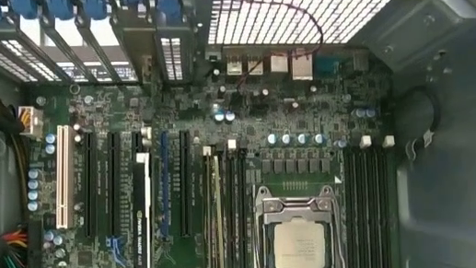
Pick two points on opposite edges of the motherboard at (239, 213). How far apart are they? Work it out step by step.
Physical span ≈ 30.7 cm
Endpoints: (42, 224), (396, 206)
Span in the image = sqrt((396 - 42)^2 + (224 - 206)^2) = 354 px
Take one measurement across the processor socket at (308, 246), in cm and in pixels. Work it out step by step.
Physical span ≈ 7.4 cm
Endpoints: (255, 246), (341, 246)
Span in the image = 341 - 255 = 86 px
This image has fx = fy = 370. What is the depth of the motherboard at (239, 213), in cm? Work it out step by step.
Depth = focal length * physical span / span in the image = 370 * 30.7 / 354 = 32.1 cm
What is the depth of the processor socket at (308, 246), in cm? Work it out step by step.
Depth = focal length * physical span / span in the image = 370 * 7.4 / 86 = 31.8 cm
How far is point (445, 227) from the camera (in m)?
0.266
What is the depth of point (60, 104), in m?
0.319
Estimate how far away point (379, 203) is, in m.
0.319
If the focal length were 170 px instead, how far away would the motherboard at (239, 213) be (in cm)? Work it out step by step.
Depth = focal length * physical span / span in the image = 170 * 30.7 / 354 = 14.7 cm
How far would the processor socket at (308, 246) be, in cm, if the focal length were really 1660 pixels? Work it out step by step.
Depth = focal length * physical span / span in the image = 1660 * 7.4 / 86 = 142.8 cm
